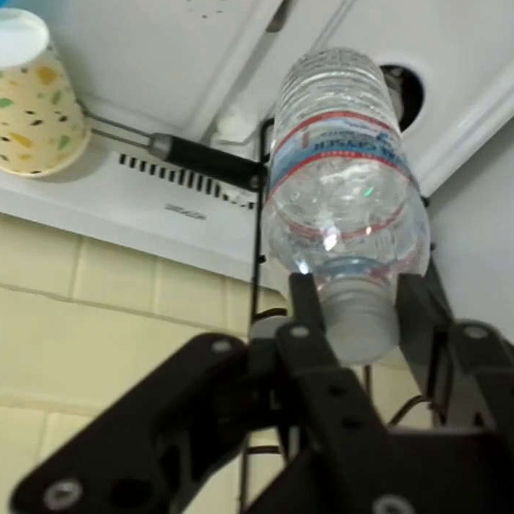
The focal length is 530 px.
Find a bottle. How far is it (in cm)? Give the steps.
Pixel: (344, 216)
Opposite edges: (263, 232), (417, 184)
Apparent span = sqrt((417 - 263)**2 + (232 - 184)**2) = 161 px
Physical span ~ 5.9 cm
Depth = focal length * physical span / apparent span = 530 * 5.9 / 161 = 19.4 cm
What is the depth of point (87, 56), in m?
0.456
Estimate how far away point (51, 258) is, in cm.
52.8
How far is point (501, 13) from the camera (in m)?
0.533
